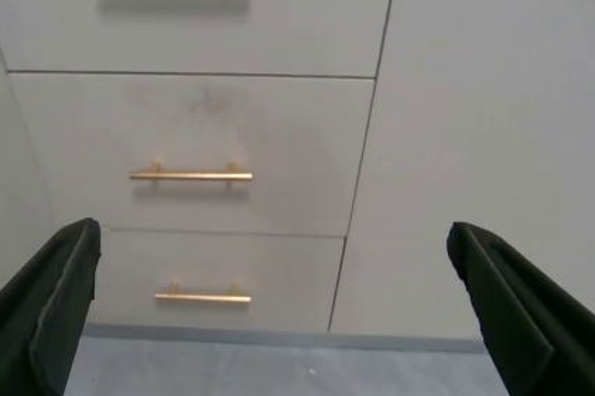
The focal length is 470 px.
Input: If the camera panned left, would the drawer @ (109, 120)'s distance from the centre of the view grow?
Output: no
Input: Someone sees this photo reflected in a mirror. Which half, left or right, should they look at to find the drawer @ (109, 120)?
Output: right
